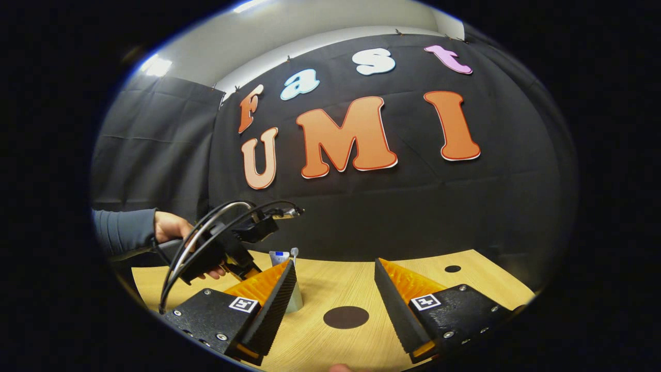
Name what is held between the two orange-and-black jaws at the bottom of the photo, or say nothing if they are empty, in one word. Nothing
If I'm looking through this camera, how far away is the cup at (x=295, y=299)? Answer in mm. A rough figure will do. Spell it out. Two hundred sixty-seven millimetres.
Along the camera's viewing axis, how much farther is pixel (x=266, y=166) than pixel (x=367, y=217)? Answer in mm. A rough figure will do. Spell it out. One hundred eighty millimetres.
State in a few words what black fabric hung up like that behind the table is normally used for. Covering a background or blocking light
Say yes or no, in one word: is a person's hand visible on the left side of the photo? Yes
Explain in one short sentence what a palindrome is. A palindrome is a word or phrase that reads the same forwards and backwards.
